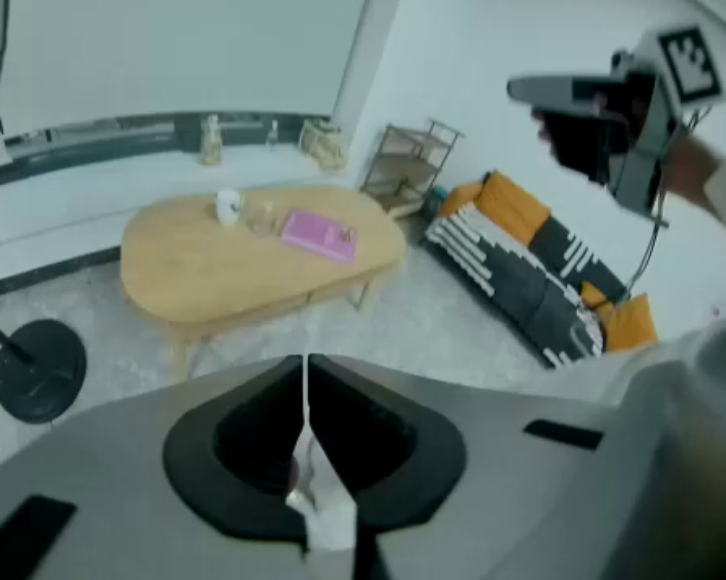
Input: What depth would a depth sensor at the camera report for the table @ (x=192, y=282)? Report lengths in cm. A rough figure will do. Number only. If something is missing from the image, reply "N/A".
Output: 49
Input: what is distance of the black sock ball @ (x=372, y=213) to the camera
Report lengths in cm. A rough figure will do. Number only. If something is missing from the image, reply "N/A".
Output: N/A
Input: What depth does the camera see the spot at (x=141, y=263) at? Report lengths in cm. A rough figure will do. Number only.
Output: 45
